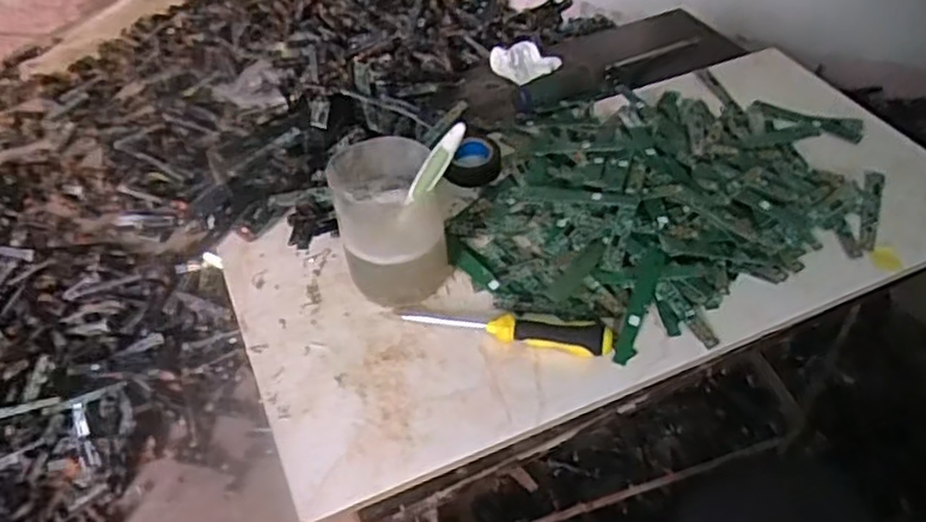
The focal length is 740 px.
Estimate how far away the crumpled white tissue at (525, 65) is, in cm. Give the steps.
Opposite edges: (492, 71), (559, 57)
Actual size across the view ~ 7.3 cm
Size in the image = sqrt((559 - 492)**2 + (71 - 57)**2) = 68 px
Distance = focal length * actual size / size in the image = 740 * 7.3 / 68 = 79.4 cm
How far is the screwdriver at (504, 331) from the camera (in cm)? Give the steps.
Opposite edges: (401, 319), (614, 341)
Actual size across the view ~ 15.3 cm
Size in the image = sqrt((614 - 401)**2 + (341 - 319)**2) = 214 px
Distance = focal length * actual size / size in the image = 740 * 15.3 / 214 = 52.9 cm
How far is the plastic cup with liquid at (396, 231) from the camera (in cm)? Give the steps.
Opposite edges: (372, 138), (409, 305)
Actual size across the view ~ 12.6 cm
Size in the image = sqrt((409 - 372)**2 + (305 - 138)**2) = 171 px
Distance = focal length * actual size / size in the image = 740 * 12.6 / 171 = 54.5 cm
